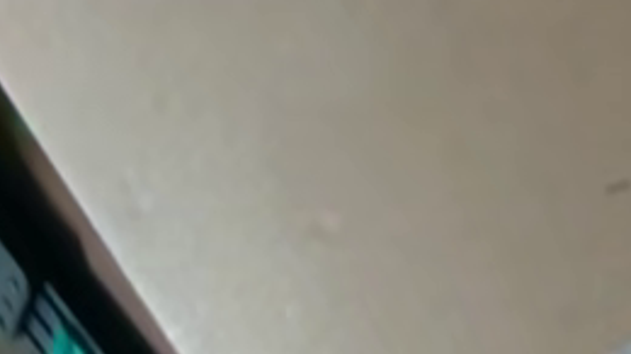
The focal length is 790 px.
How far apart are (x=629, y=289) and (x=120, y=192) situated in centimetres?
10.2

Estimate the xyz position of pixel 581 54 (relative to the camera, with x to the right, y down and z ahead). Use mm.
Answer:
(41, -19, 117)

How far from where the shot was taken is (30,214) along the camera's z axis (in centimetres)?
46.4

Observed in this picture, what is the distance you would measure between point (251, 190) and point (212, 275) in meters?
0.020

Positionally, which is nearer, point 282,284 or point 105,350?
point 282,284

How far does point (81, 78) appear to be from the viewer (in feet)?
0.555

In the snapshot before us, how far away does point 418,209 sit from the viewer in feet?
0.443

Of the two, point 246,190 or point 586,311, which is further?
point 246,190

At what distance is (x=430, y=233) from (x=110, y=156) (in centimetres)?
7.1

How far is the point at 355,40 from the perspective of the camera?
0.449ft

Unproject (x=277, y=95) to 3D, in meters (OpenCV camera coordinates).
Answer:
(-0.006, -0.015, 0.146)

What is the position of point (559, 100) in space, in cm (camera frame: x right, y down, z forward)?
(3.9, -1.2, 12.0)

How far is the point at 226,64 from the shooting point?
151mm

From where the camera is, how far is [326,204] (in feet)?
0.473

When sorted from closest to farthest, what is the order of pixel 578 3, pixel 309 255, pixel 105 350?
pixel 578 3 < pixel 309 255 < pixel 105 350

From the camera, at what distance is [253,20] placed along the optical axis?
146mm

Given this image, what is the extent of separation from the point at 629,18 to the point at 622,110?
0.014 meters

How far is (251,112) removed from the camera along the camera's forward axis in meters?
0.150

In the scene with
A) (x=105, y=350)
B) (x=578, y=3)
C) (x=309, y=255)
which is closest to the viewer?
(x=578, y=3)

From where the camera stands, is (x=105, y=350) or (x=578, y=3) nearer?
(x=578, y=3)

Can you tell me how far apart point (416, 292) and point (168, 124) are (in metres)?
0.059

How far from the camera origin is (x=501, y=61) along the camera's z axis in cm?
12.4
